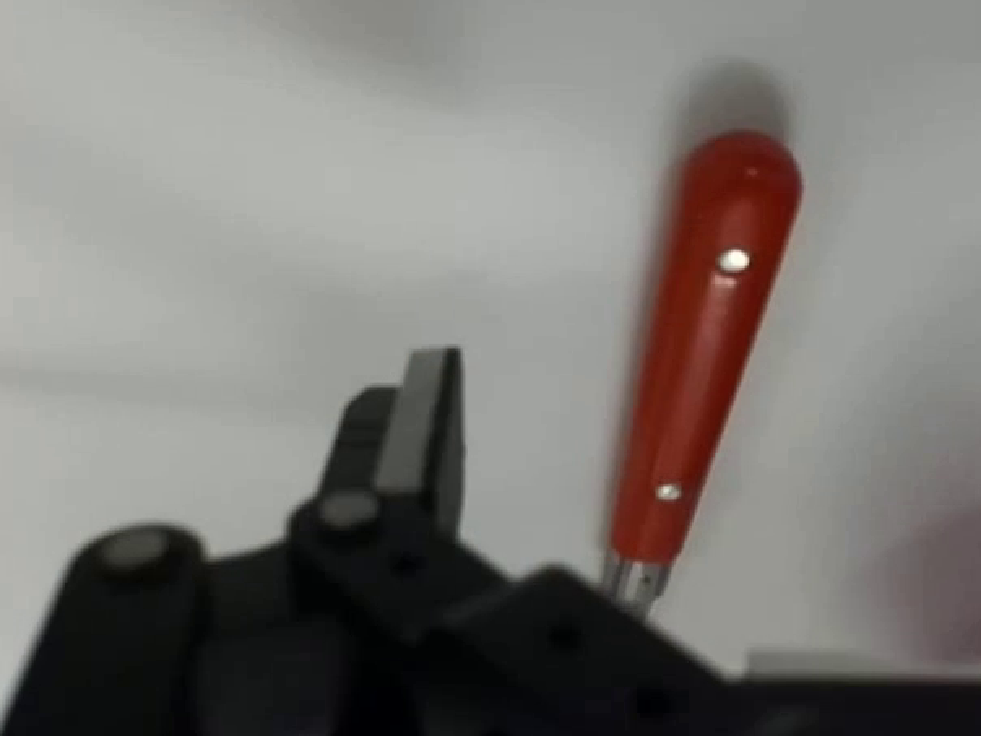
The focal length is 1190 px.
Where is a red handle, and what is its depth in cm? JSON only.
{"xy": [715, 340], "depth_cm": 17.3}
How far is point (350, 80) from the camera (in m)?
0.166
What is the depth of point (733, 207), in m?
0.161
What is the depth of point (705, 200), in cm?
16.4
